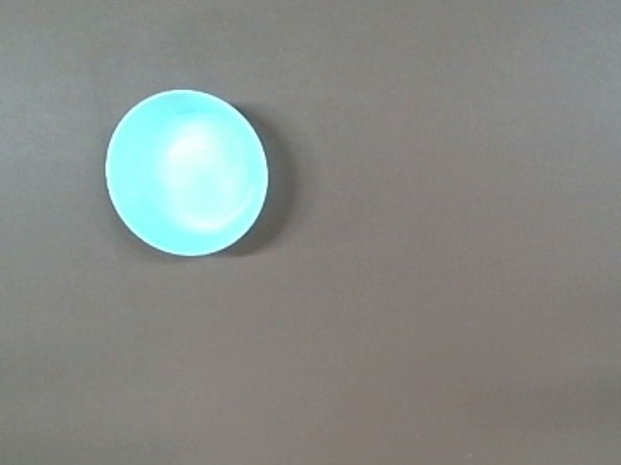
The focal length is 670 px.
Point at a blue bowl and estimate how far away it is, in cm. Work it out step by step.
Position in the image: (189, 173)
Edges: (187, 90), (187, 256)
Size in pixels = 256 - 90 = 166 px
Actual size ~ 12.3 cm
Distance = focal length * actual size / size in pixels = 670 * 12.3 / 166 = 49.6 cm
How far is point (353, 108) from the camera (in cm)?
52.2
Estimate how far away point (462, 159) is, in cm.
52.9
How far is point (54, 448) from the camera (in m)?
0.587
